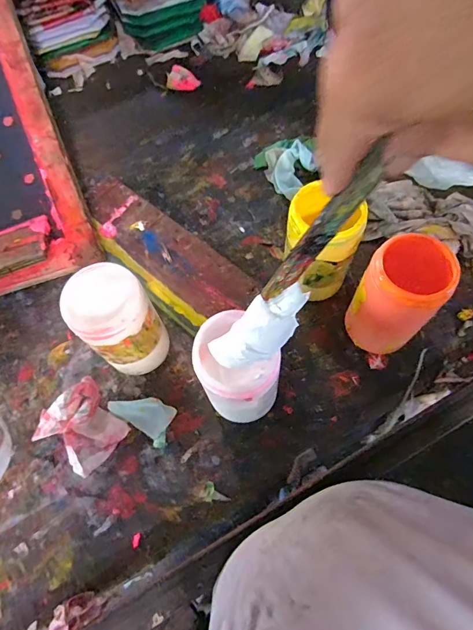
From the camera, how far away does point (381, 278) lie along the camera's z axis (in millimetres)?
424

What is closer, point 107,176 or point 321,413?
point 321,413

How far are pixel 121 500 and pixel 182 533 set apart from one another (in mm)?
89

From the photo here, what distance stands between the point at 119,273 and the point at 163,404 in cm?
19.9

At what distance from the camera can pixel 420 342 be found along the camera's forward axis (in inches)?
22.00

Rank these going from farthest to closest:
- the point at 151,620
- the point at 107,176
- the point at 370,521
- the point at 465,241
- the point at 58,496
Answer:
the point at 107,176, the point at 465,241, the point at 58,496, the point at 151,620, the point at 370,521

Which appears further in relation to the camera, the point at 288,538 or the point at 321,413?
the point at 321,413

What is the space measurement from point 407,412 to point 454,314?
162 millimetres

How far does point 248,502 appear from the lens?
490 millimetres

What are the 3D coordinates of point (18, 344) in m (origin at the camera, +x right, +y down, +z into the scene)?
(-0.341, 0.047, 0.598)

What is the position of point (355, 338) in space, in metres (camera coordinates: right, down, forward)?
(0.172, 0.034, 0.552)

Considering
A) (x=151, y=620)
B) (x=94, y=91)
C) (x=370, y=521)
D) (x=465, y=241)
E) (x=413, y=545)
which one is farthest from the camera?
(x=94, y=91)

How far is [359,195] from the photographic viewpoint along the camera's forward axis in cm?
20.6

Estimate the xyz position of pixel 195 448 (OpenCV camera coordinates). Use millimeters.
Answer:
(-55, 179, 512)

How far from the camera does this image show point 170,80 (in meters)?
0.816

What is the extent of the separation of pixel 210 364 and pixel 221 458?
0.177m

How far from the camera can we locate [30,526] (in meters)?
0.482

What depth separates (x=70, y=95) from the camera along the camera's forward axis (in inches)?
33.34

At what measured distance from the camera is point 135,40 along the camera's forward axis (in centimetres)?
88.1

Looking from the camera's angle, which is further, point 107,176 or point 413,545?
point 107,176

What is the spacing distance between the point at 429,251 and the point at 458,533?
280 mm

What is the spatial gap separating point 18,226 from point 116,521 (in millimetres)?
465

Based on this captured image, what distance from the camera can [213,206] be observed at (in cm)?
68.0
